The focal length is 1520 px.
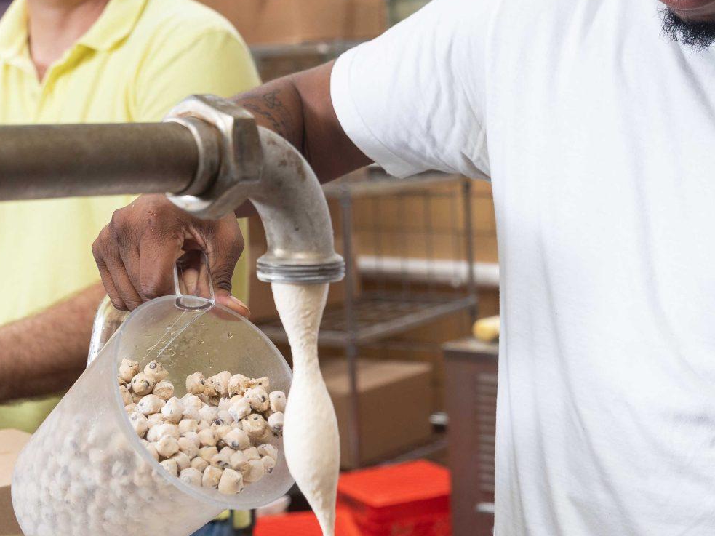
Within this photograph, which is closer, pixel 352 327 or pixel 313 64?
pixel 352 327

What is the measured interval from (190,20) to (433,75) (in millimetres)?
632

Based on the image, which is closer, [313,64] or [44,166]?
[44,166]

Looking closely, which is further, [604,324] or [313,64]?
[313,64]

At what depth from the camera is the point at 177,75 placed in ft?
5.80

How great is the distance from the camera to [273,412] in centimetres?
104

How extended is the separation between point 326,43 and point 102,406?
338 cm

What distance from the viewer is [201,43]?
178 centimetres

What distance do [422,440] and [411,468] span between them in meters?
0.88

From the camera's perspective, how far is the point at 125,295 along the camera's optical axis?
103 centimetres

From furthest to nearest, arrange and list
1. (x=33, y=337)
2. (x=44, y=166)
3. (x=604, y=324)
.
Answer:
1. (x=33, y=337)
2. (x=604, y=324)
3. (x=44, y=166)

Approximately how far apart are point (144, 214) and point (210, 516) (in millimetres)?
201

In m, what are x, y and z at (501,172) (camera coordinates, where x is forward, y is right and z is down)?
(1.26, 0.12, -0.08)

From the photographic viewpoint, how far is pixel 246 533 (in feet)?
5.58

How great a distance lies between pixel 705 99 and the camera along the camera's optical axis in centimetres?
115

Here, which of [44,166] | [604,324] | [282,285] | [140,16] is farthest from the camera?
[140,16]

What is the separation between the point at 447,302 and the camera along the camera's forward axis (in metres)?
4.79

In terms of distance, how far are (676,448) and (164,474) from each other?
398 millimetres

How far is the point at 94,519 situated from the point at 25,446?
199mm

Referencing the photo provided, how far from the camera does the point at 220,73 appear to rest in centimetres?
179

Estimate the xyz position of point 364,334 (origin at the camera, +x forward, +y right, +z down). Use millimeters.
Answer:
(4251, 21, 181)

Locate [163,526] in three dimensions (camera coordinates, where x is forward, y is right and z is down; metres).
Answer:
(0.99, -0.12, 0.16)

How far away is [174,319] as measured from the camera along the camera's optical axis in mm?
1024
